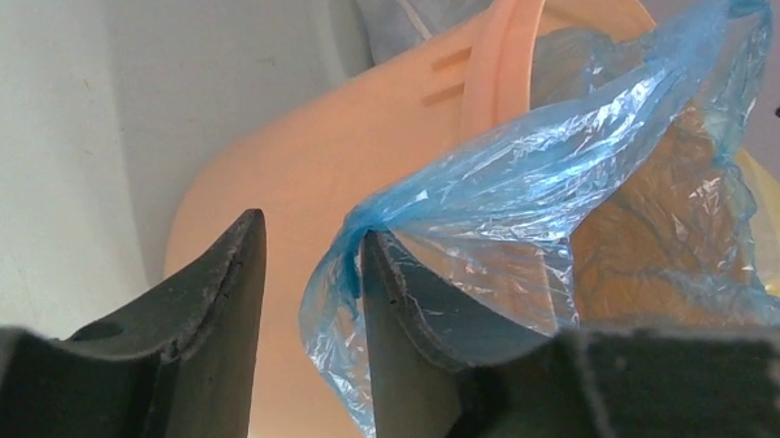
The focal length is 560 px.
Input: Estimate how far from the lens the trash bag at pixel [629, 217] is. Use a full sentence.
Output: From the viewpoint of this photo, the trash bag at pixel [629, 217] is 28.6 centimetres away.
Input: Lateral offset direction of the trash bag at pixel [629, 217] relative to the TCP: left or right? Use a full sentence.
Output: To line up with the trash bag at pixel [629, 217], the gripper must shift right.
